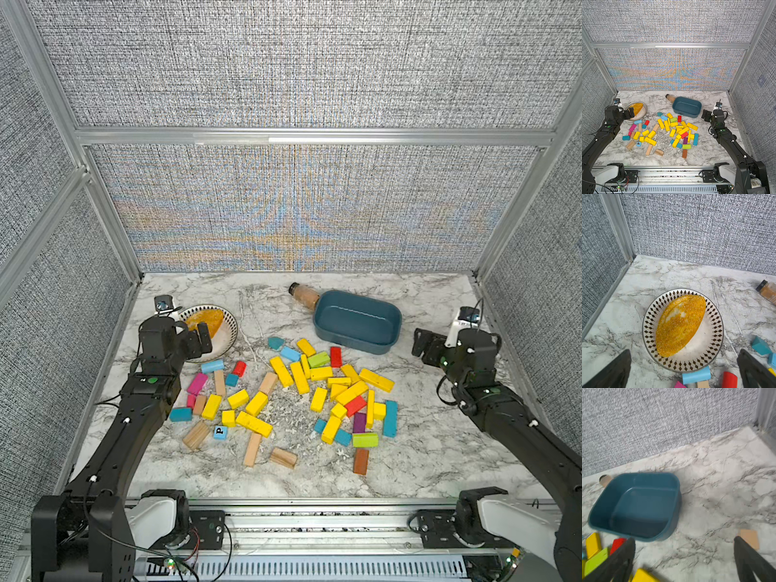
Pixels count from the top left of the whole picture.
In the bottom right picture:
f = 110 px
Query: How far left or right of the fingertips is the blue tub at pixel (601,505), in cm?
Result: left by 25.0 cm
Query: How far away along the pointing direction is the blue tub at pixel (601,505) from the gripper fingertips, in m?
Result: 0.193 m
